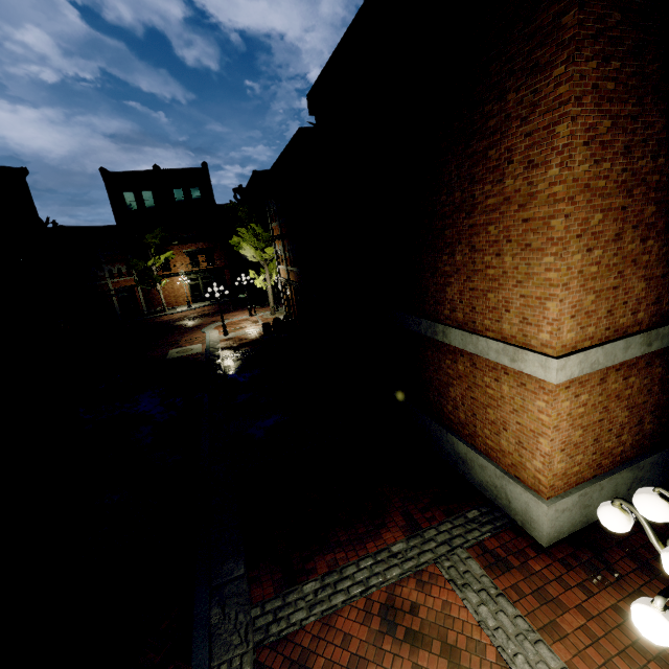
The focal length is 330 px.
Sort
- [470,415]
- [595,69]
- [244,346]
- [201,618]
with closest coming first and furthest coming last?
[595,69] → [201,618] → [470,415] → [244,346]

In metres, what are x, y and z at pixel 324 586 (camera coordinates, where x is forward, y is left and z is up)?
(5.66, 0.17, -4.27)

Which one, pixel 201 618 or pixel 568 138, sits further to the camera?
pixel 201 618

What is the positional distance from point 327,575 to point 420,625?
5.44ft

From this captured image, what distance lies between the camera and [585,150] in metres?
4.35

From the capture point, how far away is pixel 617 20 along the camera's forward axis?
4074 mm

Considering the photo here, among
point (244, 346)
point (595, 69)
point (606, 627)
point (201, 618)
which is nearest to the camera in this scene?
point (595, 69)

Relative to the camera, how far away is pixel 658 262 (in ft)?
17.6

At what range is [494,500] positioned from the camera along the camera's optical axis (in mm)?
6883

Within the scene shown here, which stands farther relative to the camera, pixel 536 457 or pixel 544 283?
pixel 536 457

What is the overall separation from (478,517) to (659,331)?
4.60m

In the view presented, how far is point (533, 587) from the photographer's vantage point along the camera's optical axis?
5266 mm

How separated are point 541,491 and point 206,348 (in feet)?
62.4

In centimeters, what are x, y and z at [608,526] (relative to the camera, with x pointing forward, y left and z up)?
(289, -237, -166)

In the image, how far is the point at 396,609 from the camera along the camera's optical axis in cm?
520

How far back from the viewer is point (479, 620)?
16.1ft

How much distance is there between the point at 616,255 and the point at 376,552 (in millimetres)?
6321

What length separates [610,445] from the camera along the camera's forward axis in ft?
19.9

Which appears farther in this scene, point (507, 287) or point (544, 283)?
point (507, 287)

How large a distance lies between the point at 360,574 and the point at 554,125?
742cm

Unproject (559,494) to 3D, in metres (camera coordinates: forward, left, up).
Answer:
(5.84, -3.93, -2.80)

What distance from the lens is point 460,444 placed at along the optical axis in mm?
7617

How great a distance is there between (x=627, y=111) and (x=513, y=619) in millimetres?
7238
